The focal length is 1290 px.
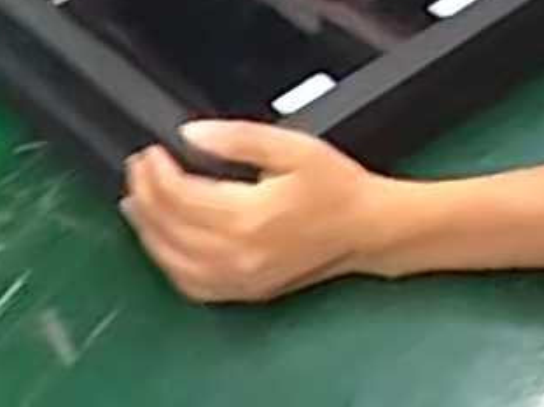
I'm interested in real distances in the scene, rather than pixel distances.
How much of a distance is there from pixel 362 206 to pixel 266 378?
0.300ft

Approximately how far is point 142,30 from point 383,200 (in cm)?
16.9

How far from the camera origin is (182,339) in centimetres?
60.8

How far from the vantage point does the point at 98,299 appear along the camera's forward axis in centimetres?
62.5

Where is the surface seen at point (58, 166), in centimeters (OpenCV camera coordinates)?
(-11.4, -2.0, 68.5)

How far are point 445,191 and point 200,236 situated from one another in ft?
0.382

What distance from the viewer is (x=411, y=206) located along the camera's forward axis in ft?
2.007

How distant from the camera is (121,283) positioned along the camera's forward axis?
24.83 inches

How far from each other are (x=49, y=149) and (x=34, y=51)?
54 millimetres

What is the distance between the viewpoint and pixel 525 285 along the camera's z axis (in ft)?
2.042

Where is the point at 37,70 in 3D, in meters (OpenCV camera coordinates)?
(-0.126, -0.072, 0.686)

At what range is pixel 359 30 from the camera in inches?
26.70

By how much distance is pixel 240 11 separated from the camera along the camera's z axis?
0.693 metres

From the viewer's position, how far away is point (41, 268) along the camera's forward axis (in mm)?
633

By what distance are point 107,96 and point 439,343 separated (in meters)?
0.204

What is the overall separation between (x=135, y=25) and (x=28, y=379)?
0.205m

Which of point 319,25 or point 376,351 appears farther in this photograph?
point 319,25

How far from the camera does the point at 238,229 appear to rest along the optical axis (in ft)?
1.928

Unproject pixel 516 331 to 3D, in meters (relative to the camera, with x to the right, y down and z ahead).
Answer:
(0.111, 0.058, 0.605)

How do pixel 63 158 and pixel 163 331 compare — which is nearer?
pixel 163 331
